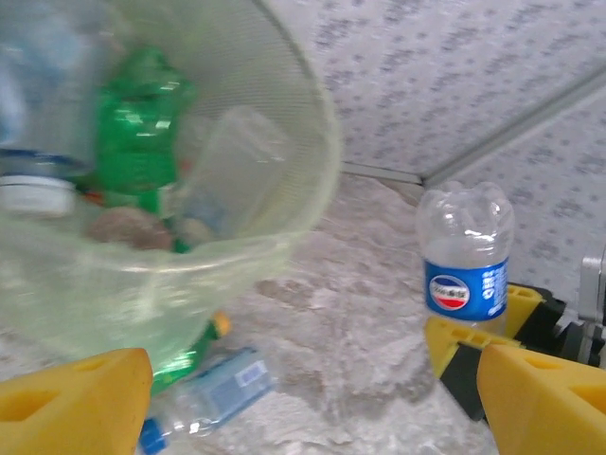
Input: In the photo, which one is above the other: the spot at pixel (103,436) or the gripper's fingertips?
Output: the gripper's fingertips
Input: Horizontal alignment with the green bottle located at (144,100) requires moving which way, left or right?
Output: left
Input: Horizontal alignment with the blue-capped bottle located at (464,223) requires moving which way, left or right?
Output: right
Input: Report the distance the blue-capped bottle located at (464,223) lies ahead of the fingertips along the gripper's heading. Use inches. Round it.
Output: about 6 inches
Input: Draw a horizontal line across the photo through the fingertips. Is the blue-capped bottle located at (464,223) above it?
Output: yes
